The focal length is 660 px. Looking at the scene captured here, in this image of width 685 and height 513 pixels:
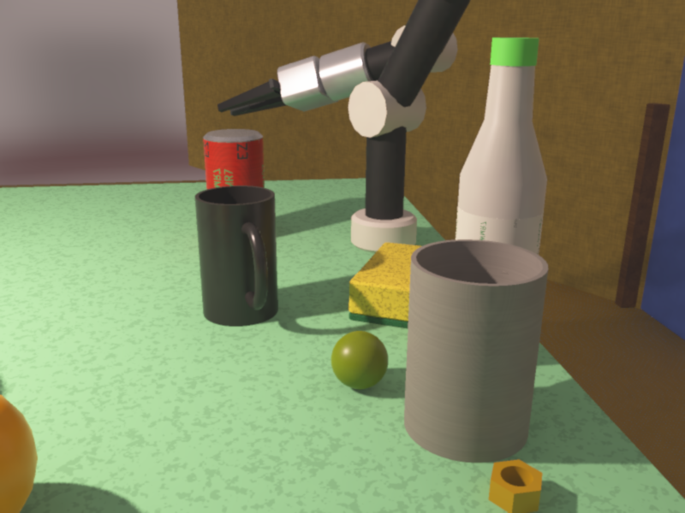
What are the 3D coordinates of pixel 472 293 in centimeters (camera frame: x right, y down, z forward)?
(6.8, 2.0, 34.5)

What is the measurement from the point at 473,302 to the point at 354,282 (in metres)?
0.209

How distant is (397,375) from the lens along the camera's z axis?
47.3 cm

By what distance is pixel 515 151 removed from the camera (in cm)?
43.6

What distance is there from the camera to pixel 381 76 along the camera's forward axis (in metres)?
0.674

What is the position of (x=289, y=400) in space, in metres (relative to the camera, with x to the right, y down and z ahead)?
(-0.035, 0.097, 0.441)

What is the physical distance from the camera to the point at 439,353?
36.5 cm

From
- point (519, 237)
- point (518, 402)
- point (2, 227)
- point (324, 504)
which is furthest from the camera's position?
point (2, 227)

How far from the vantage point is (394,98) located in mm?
668

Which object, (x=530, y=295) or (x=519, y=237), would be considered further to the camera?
(x=519, y=237)

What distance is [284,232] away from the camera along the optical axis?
31.23 inches

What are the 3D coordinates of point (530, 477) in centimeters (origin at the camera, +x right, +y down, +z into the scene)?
(10.1, 11.8, 35.1)

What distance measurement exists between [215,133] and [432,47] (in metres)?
0.257

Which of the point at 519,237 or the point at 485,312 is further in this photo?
the point at 519,237

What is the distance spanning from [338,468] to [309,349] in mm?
146

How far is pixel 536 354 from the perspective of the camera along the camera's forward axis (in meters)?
0.377

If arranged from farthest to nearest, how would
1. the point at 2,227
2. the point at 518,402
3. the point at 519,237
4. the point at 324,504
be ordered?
the point at 2,227, the point at 519,237, the point at 518,402, the point at 324,504

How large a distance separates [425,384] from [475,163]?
0.526 feet

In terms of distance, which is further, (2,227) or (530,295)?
(2,227)

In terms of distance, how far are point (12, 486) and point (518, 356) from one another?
0.261m

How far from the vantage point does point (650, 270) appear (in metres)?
2.633

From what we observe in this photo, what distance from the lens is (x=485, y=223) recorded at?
1.475ft

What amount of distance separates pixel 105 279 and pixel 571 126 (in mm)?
2499
